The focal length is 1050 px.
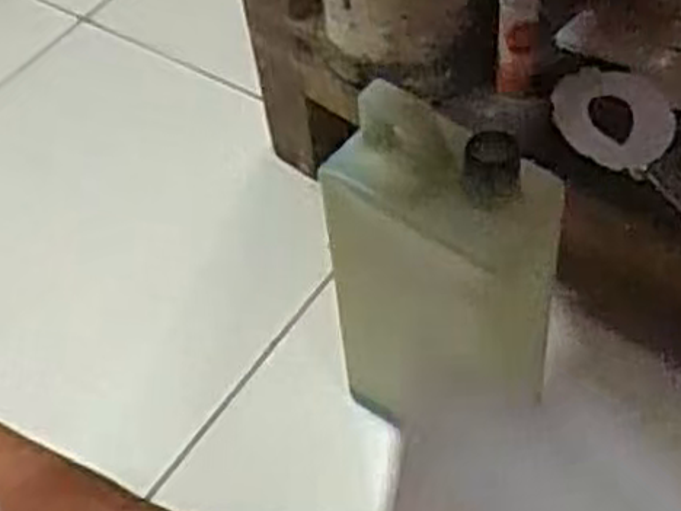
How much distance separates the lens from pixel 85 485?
1.208 feet

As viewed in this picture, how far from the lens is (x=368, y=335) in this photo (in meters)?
0.544

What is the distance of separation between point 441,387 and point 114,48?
18.11 inches

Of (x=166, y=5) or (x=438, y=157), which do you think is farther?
(x=166, y=5)

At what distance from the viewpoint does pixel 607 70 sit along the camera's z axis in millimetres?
568

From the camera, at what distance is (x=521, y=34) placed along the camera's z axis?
0.536 meters

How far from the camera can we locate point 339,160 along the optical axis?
1.539ft

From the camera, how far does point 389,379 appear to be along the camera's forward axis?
56.2cm

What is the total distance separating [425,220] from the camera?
440 mm

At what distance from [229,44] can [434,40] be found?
27.3 centimetres

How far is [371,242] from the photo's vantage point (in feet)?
1.543

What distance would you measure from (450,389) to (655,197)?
13.8 centimetres

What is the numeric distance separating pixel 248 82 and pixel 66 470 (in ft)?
1.504

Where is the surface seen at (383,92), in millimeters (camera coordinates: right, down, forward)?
(18, -68, 441)

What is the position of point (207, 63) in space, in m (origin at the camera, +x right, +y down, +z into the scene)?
(-0.098, -0.144, 0.805)

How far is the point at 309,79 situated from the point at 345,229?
0.172 m

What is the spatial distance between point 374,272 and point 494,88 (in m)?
0.146

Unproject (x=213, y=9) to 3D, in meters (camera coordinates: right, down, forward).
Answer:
(-0.092, -0.180, 0.781)

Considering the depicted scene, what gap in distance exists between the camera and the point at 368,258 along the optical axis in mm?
485
